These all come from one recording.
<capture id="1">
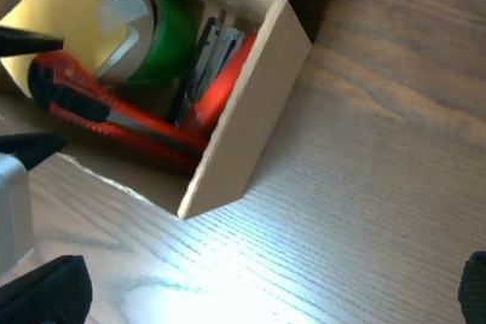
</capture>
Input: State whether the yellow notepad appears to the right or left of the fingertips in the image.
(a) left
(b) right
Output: a
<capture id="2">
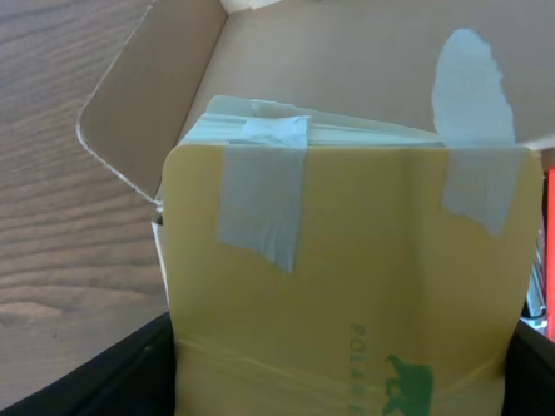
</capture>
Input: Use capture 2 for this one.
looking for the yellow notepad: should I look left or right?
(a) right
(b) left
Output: a
